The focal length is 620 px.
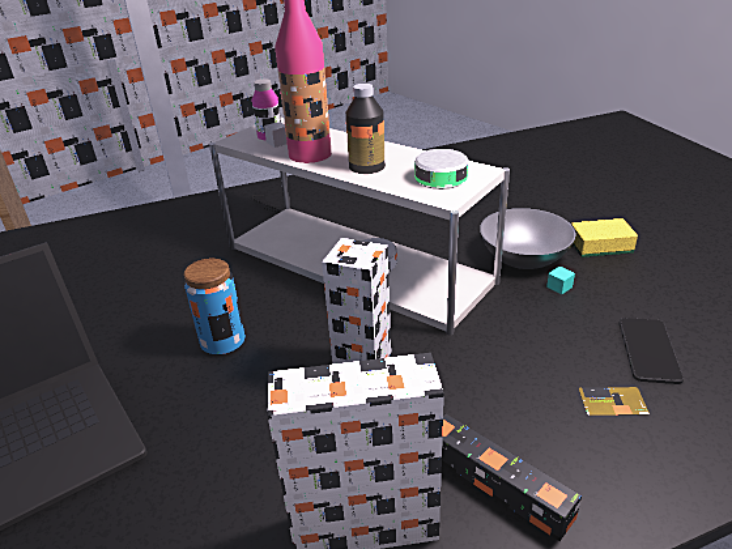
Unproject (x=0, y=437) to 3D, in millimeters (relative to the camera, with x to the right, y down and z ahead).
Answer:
(-505, 225, 867)

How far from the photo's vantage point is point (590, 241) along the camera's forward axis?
1.175 m

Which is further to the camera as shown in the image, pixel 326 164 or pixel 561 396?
pixel 326 164

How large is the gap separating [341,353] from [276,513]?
0.249 meters

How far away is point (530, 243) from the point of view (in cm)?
123.5

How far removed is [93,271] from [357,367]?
0.824m

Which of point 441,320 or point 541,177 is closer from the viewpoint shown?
point 441,320

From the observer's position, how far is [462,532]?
72.0 cm

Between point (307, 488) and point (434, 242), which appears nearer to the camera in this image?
point (307, 488)

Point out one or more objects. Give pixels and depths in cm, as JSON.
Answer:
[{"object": "box", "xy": [357, 301], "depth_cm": 84.9}, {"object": "bottle", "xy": [365, 132], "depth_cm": 98.0}, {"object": "block", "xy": [560, 280], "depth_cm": 108.6}]

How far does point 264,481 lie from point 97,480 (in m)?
0.218

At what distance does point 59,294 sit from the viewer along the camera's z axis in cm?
94.0

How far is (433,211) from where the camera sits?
922mm

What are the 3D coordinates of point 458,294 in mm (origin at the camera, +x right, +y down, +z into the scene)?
(163, 36, 1086)

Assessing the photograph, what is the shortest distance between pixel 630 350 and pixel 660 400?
0.100 metres

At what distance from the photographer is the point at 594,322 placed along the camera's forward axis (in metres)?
1.029

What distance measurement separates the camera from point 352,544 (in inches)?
27.43

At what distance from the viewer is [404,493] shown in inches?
25.89
